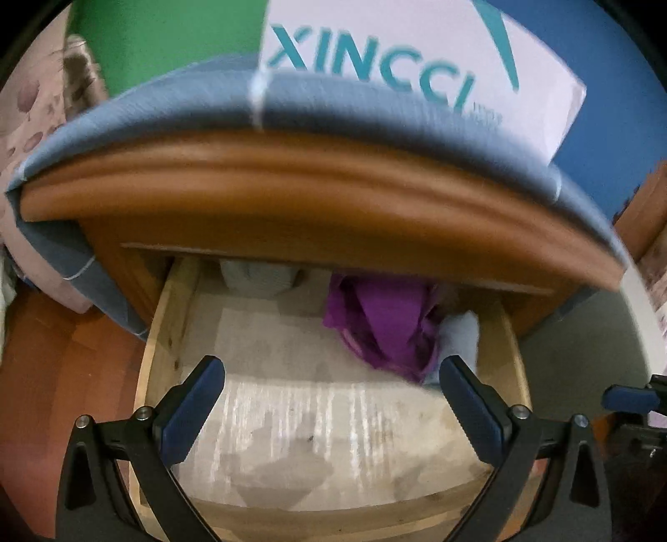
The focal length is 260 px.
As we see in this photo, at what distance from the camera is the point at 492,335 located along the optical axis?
26.2cm

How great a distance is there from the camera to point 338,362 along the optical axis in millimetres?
258

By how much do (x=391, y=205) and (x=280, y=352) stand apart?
211 millimetres

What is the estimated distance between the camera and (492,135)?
0.073 meters

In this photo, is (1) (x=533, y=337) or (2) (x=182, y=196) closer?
(2) (x=182, y=196)

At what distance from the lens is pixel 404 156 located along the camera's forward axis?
0.074 meters

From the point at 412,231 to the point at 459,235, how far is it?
0.020 m

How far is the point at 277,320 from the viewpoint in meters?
0.271

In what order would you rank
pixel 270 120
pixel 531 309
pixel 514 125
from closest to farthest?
pixel 270 120 < pixel 514 125 < pixel 531 309

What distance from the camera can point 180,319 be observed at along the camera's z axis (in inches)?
8.51

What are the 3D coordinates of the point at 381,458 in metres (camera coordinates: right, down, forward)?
(0.049, 0.174, 0.207)

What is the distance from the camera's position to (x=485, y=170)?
3.01 inches

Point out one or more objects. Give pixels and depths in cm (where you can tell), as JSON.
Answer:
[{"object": "blue checked cloth", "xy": [166, 109], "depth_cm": 5.3}, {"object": "white XINCCI shoebox", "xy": [417, 62]}]

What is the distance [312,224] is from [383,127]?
0.039 meters

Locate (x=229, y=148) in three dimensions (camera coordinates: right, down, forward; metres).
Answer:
(-0.031, -0.041, 0.066)

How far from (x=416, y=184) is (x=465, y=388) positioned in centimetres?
7.4

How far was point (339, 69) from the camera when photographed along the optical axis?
143 millimetres

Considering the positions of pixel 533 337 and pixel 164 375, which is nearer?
pixel 164 375
